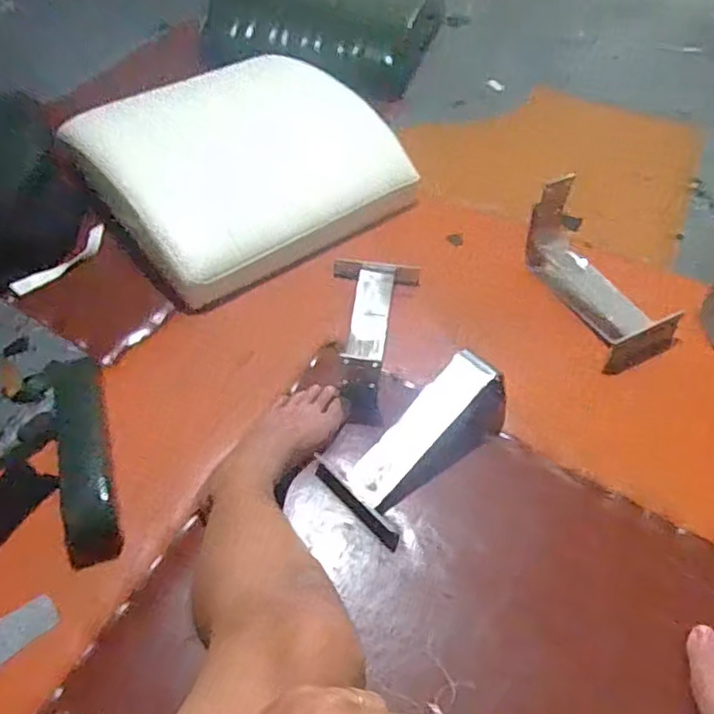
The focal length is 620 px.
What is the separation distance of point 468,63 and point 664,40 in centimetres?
59.8

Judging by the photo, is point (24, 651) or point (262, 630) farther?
point (24, 651)

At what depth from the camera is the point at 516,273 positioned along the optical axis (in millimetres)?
1079

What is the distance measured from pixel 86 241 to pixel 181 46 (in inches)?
27.60

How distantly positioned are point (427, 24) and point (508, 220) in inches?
25.82

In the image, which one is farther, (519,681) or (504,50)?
(504,50)

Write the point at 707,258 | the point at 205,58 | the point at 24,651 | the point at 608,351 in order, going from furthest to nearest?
the point at 205,58, the point at 707,258, the point at 608,351, the point at 24,651

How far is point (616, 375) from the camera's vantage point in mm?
937

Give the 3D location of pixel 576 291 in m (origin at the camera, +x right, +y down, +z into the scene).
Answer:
(0.365, -0.109, 1.026)

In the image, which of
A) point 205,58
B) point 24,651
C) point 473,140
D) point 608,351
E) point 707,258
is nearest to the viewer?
point 24,651

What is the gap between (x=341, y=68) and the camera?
141.9 centimetres

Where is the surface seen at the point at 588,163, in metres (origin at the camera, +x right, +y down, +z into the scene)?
(0.464, -0.388, 1.235)

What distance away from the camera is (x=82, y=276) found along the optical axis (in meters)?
1.033

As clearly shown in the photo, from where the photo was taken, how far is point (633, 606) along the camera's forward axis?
2.325 feet

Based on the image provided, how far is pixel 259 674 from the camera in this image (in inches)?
15.25

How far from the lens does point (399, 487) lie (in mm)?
805

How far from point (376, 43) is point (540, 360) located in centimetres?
92.7

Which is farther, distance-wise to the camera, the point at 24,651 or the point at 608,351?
the point at 608,351

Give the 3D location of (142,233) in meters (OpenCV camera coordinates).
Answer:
(-0.383, -0.221, 1.103)

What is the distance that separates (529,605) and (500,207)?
72.2cm

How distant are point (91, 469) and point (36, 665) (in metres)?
0.220

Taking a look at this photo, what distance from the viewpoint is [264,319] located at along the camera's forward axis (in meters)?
1.001

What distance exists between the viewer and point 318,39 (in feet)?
4.786
